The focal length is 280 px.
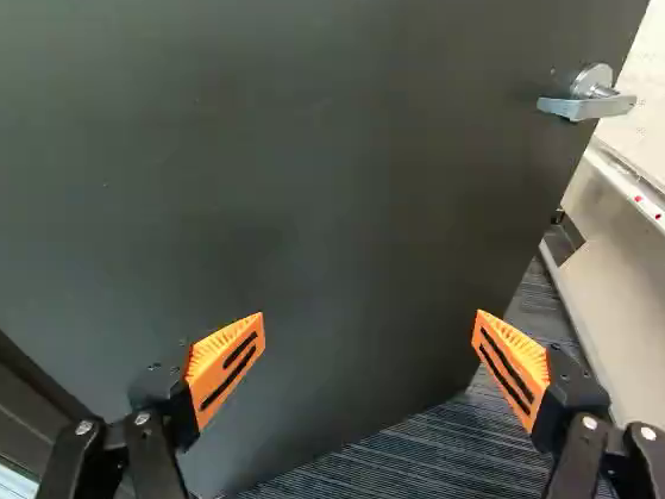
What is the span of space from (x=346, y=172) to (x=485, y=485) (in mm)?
1024

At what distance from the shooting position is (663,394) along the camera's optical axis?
72.2 cm

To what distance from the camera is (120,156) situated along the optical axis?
298 millimetres

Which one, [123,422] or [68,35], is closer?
[123,422]

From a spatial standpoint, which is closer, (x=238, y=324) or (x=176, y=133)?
(x=238, y=324)

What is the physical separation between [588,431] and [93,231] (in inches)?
17.05

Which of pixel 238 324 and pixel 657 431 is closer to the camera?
pixel 657 431

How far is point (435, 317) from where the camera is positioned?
0.647 m

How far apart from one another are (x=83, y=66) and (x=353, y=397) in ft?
2.570

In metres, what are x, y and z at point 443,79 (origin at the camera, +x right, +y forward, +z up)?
(0.135, 0.335, 0.208)

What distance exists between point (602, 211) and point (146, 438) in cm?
206.6

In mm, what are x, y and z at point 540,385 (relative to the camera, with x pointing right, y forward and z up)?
(85, 106, -56)

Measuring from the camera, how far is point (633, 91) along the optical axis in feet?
3.016

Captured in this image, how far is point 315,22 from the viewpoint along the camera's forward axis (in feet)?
0.899

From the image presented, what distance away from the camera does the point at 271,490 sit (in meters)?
0.845

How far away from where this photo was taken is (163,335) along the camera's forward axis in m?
0.441

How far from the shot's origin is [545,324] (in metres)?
1.223

